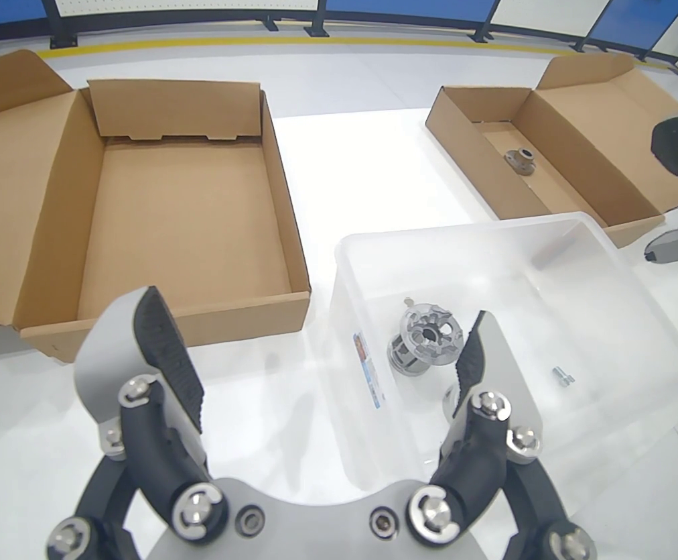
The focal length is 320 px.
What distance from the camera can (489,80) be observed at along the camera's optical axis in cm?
183.4

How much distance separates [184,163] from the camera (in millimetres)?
398

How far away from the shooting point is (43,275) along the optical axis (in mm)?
234

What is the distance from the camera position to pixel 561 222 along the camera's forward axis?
13.97 inches

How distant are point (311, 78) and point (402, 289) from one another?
1.417 meters

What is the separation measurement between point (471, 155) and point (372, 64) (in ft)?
4.750

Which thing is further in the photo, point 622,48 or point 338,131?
point 622,48

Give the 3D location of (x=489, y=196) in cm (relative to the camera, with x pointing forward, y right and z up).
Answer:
(47.8, 20.8, 11.5)

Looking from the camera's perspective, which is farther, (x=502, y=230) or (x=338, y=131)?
(x=338, y=131)

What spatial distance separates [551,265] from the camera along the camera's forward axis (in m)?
0.407

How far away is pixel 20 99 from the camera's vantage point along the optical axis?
12.46 inches

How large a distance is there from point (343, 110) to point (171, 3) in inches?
36.13

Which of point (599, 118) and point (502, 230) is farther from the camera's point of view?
point (599, 118)

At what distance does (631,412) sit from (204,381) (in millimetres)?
454

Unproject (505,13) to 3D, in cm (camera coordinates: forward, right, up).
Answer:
(212.1, 105.3, 168.2)

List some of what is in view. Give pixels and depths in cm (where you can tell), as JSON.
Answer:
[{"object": "grey slotted hub", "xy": [426, 341], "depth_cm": 28.6}, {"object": "clear plastic bin", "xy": [468, 228]}]

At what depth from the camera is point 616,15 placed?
2.446m

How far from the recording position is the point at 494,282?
0.409m
